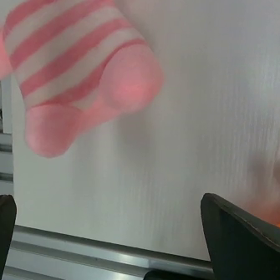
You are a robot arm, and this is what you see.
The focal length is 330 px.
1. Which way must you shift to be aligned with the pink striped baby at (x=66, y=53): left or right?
Left, no doubt.
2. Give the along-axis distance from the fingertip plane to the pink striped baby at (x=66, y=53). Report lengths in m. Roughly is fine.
Approximately 0.09 metres.
